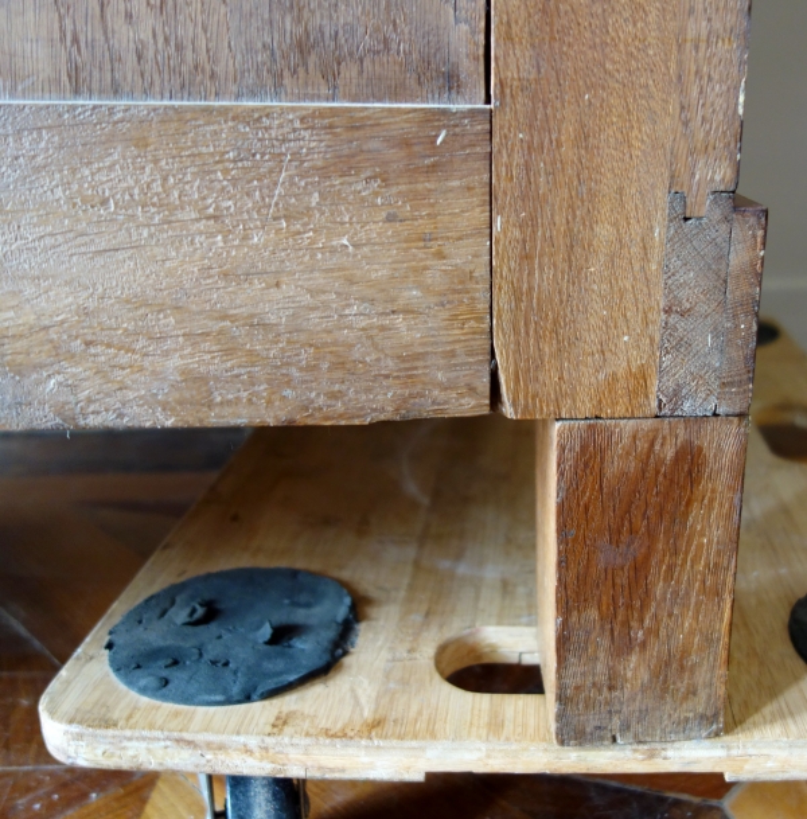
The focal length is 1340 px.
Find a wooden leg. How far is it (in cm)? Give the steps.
Position in the image: (636, 576)
Endpoints: (628, 740), (647, 420)
Span in the image = √((647 - 628)² + (740 - 420)²) = 321 px
Physical span ≈ 10.0 cm
Depth = focal length × physical span / span in the image = 1340 × 10.0 / 321 = 41.7 cm
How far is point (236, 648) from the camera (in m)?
0.483
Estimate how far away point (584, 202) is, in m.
0.385
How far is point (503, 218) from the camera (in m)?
0.388
